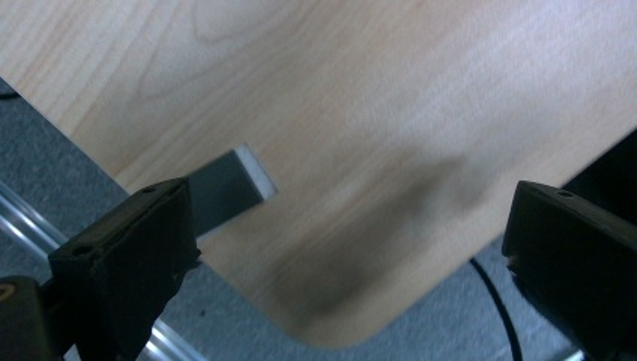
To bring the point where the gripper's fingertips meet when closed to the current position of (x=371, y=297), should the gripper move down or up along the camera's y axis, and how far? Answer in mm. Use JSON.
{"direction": "down", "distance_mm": 37}

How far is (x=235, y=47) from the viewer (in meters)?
0.10

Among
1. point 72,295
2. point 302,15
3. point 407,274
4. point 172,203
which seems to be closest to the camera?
point 72,295

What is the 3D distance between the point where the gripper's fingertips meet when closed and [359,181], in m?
0.009

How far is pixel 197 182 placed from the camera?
11.4 cm

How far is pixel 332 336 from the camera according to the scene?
0.420 feet

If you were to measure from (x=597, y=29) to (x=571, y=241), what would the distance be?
7.6 cm

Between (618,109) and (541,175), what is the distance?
1.24 inches

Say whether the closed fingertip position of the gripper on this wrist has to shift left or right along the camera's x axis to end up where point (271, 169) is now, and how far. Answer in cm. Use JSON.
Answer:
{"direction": "left", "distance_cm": 2.6}

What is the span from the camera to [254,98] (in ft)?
0.35

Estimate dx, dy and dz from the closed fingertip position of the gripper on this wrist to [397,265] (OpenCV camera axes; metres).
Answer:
(0.020, 0.024, 0.008)

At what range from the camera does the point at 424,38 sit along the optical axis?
0.10 meters

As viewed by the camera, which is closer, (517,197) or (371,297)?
(517,197)

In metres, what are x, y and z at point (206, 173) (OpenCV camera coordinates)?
(-0.039, -0.002, 0.113)

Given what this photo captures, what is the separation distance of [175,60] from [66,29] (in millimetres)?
35

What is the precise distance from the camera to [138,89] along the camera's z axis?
107mm

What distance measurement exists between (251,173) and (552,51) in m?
0.11

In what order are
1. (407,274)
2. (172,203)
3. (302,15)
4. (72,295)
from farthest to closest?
(407,274)
(302,15)
(172,203)
(72,295)

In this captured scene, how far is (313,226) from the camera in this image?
0.12 meters

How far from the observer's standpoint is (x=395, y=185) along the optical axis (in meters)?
0.11

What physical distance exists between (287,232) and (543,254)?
0.08 metres

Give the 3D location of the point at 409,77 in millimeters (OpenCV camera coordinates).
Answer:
(30, -34, 106)

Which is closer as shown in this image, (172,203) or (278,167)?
(172,203)

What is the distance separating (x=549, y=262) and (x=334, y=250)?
6.5 centimetres

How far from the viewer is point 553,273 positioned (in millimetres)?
76

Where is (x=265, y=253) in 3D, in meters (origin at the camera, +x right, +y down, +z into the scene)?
(-0.020, 0.027, 0.120)
